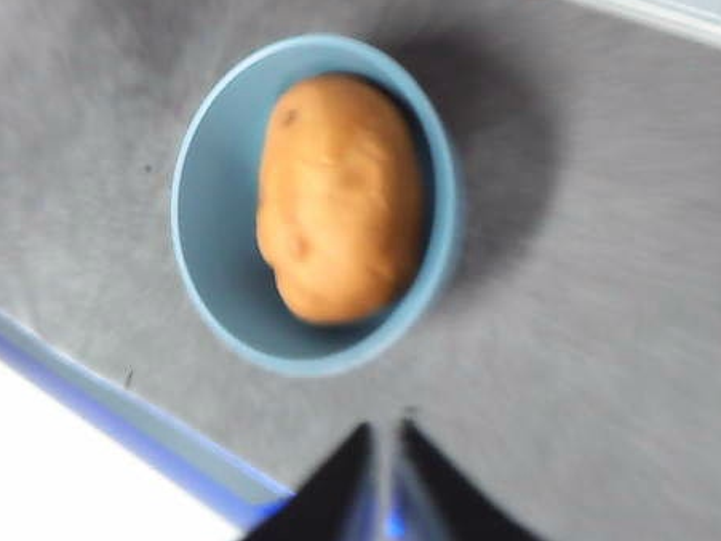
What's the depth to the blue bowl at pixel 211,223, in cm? Roughly 29.9 cm.
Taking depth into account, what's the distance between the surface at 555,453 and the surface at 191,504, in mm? Approximately 192 mm.
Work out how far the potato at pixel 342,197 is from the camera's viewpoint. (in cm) About 25.2 cm.
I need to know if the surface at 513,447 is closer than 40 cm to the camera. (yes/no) yes
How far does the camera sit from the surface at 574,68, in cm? About 27.4 cm.
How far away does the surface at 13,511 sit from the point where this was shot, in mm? It's roughly 424 mm from the lens.
